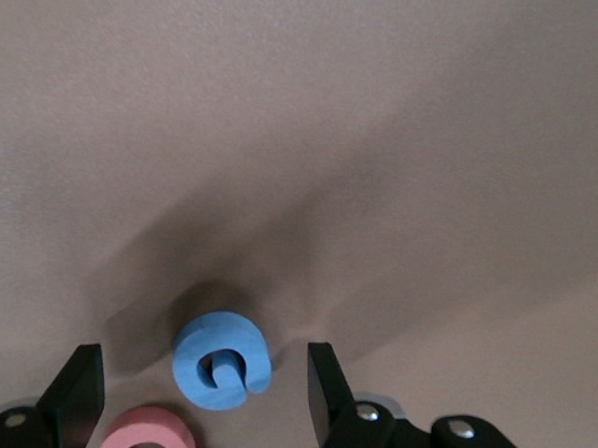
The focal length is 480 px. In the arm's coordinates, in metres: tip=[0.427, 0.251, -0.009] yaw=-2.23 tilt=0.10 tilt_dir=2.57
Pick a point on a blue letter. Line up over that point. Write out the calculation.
Blue letter: at (223, 358)
Spot straight below the gripper: (204, 361)
Error right in the image: about 0.006 m
Error up in the image: about 0.008 m
Image right, in the arm's axes = (cos(yaw), sin(yaw)) = (cos(-2.23), sin(-2.23)) = (-0.612, -0.790)
Image up, in the arm's axes = (-sin(yaw), cos(yaw)) = (0.790, -0.612)
Move = error right * image right + error up * image up = 0.006 * (-0.612, -0.790) + 0.008 * (0.790, -0.612) = (0.003, -0.010) m
Target = tip + move = (0.427, 0.251) + (0.003, -0.010) = (0.430, 0.241) m
Length of the move = sqrt(0.003^2 + (-0.010)^2) = 0.010 m
Lined up to begin with (within 0.02 m)? 0.010 < 0.02, so yes
